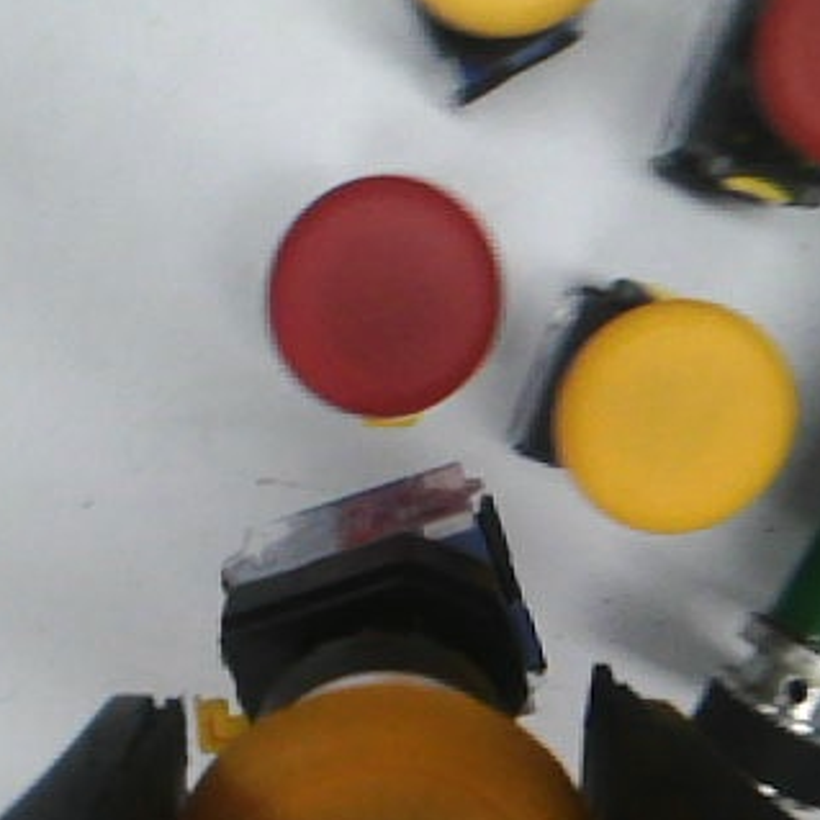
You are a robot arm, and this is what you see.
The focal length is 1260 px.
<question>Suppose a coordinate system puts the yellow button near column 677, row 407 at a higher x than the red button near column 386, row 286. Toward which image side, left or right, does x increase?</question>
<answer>right</answer>
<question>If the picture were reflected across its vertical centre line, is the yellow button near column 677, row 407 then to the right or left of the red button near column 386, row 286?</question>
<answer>left</answer>
